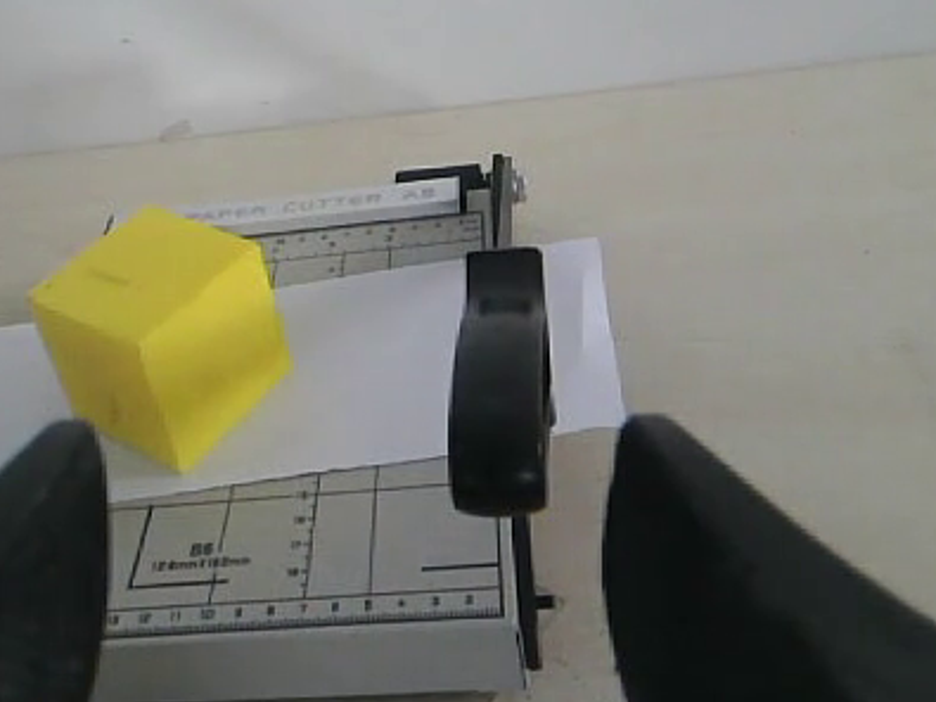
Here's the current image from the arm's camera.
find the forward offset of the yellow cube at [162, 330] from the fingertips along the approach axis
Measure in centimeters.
~24.1 centimeters.

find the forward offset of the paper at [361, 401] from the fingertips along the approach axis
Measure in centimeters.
~26.7 centimeters.

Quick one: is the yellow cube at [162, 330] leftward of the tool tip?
Yes.

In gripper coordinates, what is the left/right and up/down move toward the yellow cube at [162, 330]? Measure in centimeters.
6.2 centimeters left, then 10.6 centimeters down.

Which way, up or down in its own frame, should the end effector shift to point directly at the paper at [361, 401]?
Down.

